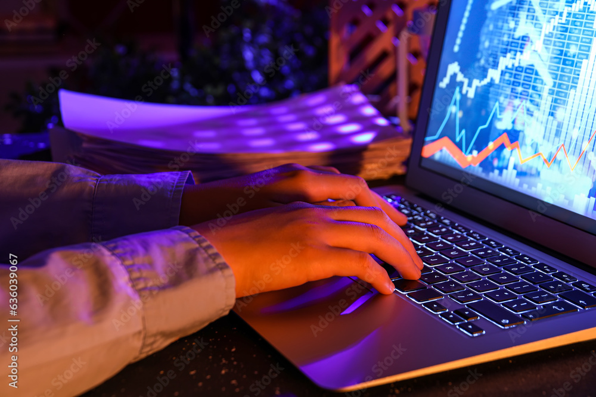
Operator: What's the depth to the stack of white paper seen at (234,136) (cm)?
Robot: 69.4 cm
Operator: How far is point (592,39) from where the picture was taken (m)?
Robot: 0.470 m
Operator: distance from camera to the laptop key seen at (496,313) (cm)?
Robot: 41.7 cm
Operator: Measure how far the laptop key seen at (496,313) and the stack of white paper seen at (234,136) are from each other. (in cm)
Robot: 34.5 cm
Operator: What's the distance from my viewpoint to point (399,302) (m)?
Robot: 0.434 m
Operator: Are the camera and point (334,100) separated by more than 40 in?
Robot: Nope
